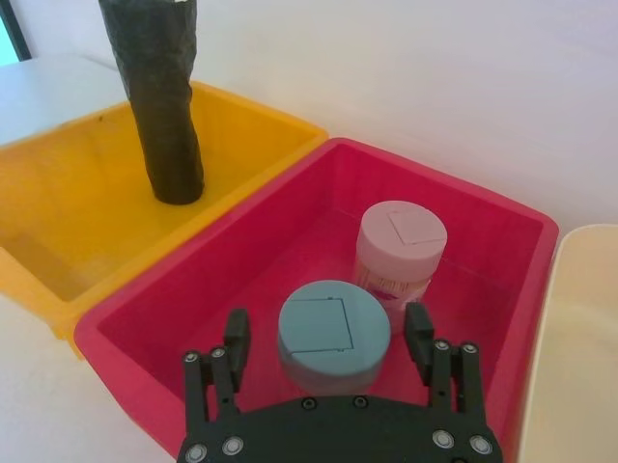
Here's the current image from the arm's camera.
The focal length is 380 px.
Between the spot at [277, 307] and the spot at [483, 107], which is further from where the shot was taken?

spot at [483, 107]

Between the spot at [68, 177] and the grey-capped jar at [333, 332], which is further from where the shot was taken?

spot at [68, 177]

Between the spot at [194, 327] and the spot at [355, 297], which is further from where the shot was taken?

spot at [194, 327]

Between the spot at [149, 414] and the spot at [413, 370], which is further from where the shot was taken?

spot at [413, 370]

